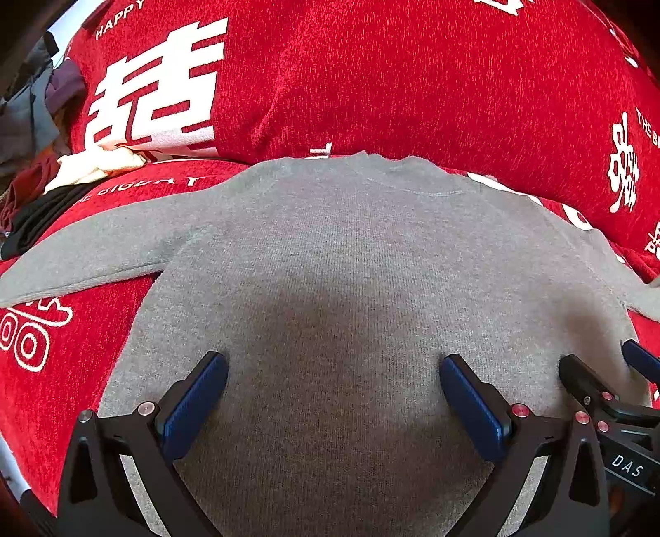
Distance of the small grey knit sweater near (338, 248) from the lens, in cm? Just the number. 15.9
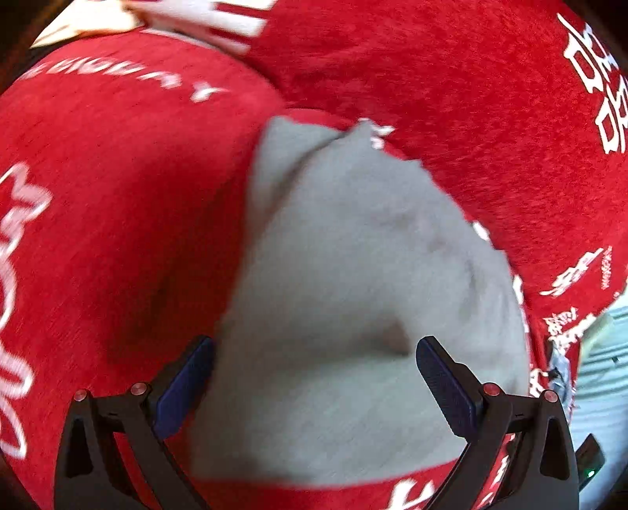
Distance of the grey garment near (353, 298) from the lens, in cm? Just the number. 12.9
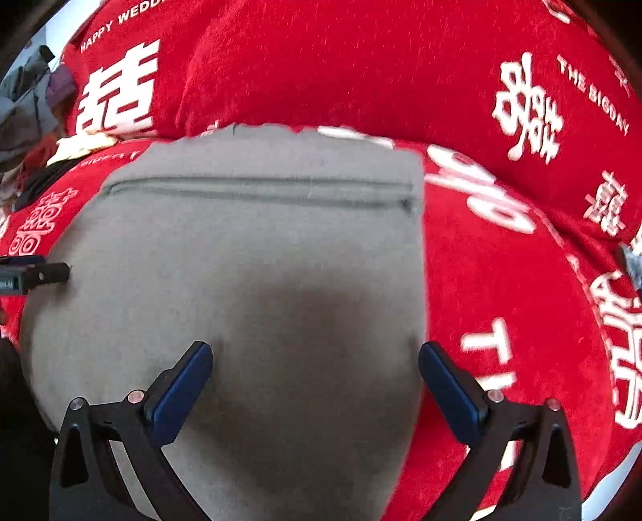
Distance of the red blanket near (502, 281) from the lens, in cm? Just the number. 16.4
